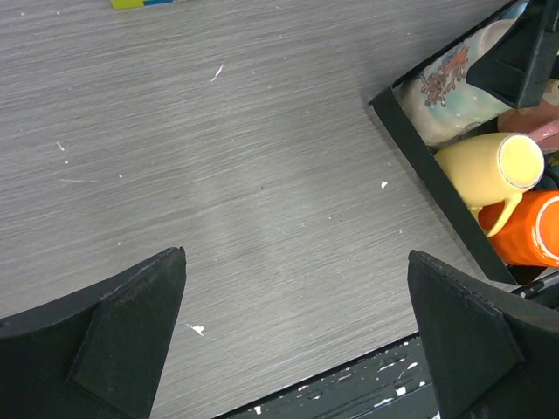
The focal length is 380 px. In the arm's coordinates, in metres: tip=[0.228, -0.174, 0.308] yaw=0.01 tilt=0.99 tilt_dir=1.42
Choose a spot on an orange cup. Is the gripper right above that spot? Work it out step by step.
Orange cup: at (542, 236)
Going straight down, the gripper lands at: (239, 251)
Offset right in the image: about 0.307 m
Offset up in the image: about 0.015 m
Image right, in the arm's axes = (cos(yaw), sin(yaw)) = (cos(0.01), sin(0.01)) = (1.000, 0.010)
Image up, in the arm's axes = (-sin(yaw), cos(yaw)) = (-0.010, 1.000)
Move = offset right * image right + offset up * image up = 0.307 * (1.000, 0.010) + 0.015 * (-0.010, 1.000) = (0.307, 0.018) m
Target = tip + move = (0.228, -0.174) + (0.307, 0.018) = (0.535, -0.156) m
Length of the move = sqrt(0.307^2 + 0.018^2) = 0.308 m
Lined up (within 0.02 m)? 0.308 >= 0.02, so no
